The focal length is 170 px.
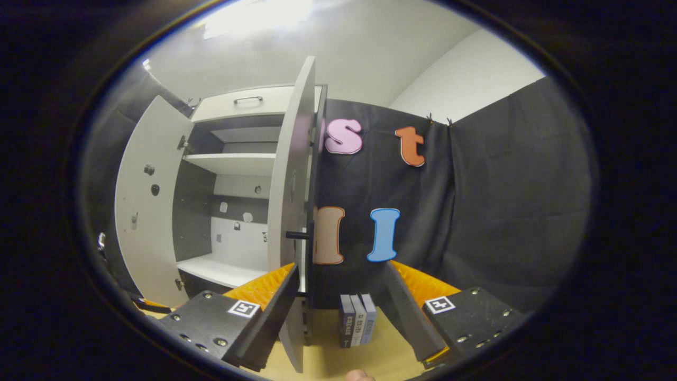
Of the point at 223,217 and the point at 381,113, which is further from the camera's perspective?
the point at 381,113

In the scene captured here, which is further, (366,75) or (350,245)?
(366,75)

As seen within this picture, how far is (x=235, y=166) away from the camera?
0.56m

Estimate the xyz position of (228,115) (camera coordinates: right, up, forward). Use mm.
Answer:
(-399, 324, 450)

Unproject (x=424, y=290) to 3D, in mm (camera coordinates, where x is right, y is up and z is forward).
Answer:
(60, -76, 90)

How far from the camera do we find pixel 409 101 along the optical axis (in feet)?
5.12

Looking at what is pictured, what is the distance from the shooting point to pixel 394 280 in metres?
0.12

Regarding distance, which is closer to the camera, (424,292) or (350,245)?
(424,292)

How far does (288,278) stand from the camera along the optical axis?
0.12 meters

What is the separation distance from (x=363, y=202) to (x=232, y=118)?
0.70 meters

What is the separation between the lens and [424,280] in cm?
10.2

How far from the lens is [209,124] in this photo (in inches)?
18.61

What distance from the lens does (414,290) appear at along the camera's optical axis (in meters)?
0.09

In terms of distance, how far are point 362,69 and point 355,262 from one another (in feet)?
6.88

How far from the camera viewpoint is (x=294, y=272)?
0.448 feet

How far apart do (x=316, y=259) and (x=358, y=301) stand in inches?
12.47

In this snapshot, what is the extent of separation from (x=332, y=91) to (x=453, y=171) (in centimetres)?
187.9
